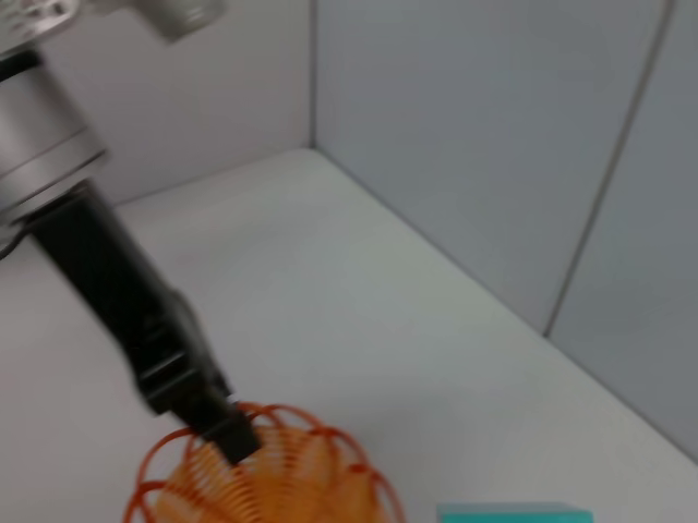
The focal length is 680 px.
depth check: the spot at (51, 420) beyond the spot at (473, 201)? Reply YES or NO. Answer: NO
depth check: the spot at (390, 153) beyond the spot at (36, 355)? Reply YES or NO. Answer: YES
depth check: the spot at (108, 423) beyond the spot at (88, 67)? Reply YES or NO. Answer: NO
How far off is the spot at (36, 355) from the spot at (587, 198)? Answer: 46.2 cm
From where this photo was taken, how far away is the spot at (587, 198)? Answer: 52.3 cm
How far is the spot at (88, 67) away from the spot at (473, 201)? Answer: 39.1 cm
